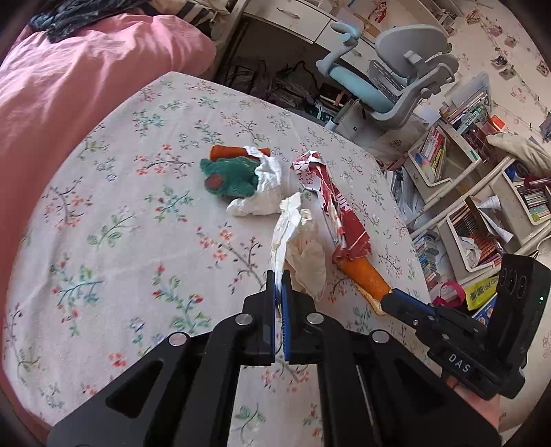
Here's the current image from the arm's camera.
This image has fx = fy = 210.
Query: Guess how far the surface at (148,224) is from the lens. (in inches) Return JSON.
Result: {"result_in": 5.6}
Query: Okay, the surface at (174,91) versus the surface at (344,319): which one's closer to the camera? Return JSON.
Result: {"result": "surface at (344,319)"}
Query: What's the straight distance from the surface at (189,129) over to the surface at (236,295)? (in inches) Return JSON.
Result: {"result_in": 7.6}
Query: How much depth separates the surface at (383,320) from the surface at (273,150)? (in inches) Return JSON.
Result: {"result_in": 3.0}
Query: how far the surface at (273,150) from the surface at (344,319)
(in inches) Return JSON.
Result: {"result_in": 8.8}
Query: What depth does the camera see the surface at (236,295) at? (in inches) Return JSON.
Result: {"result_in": 5.8}
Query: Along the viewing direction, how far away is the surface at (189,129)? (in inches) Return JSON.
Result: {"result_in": 8.7}
